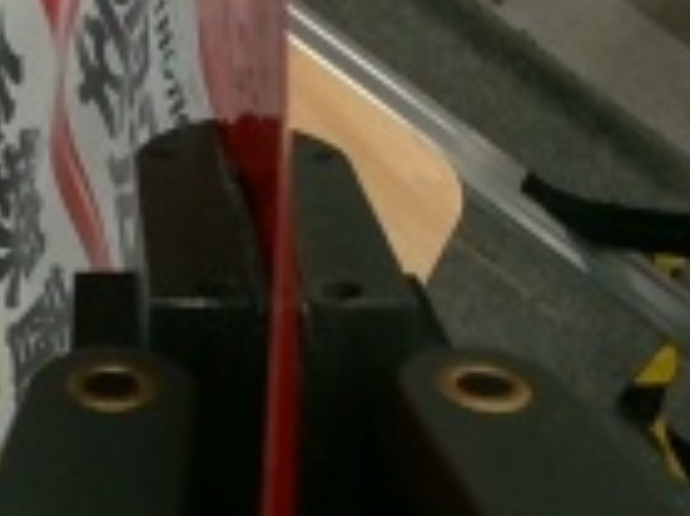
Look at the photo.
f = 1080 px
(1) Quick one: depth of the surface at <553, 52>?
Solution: about 60.4 in
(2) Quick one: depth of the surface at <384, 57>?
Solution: about 54.4 in
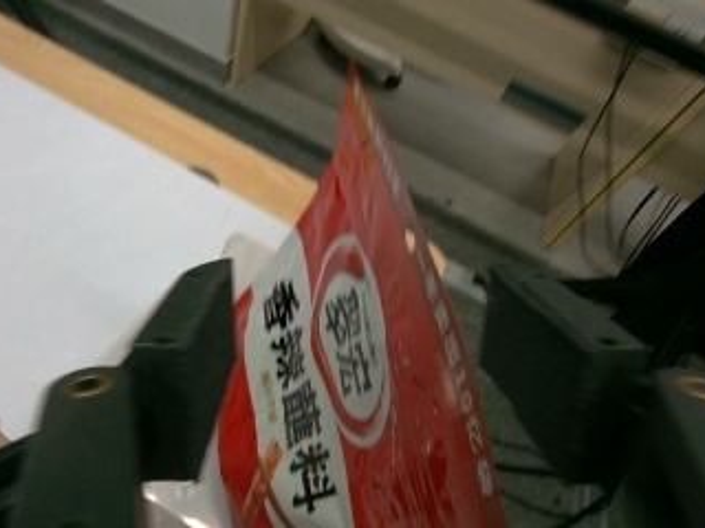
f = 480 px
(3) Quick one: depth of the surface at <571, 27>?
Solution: about 45.5 in
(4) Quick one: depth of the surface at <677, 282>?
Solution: about 41.9 in
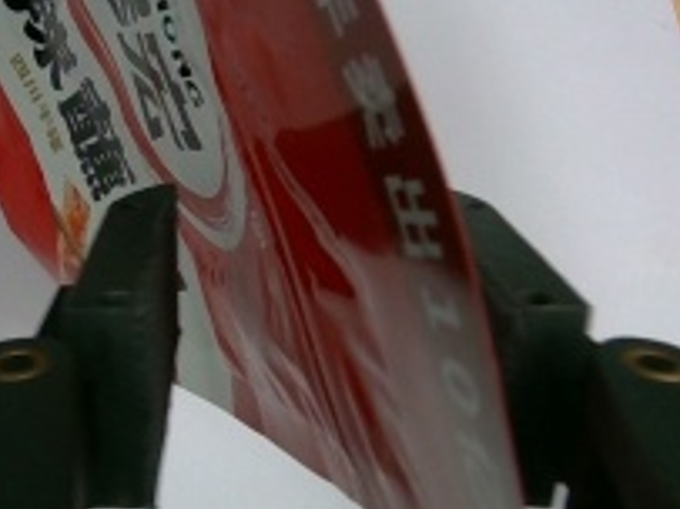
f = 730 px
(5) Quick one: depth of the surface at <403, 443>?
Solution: about 3.2 in
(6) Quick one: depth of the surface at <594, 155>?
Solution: about 14.7 in
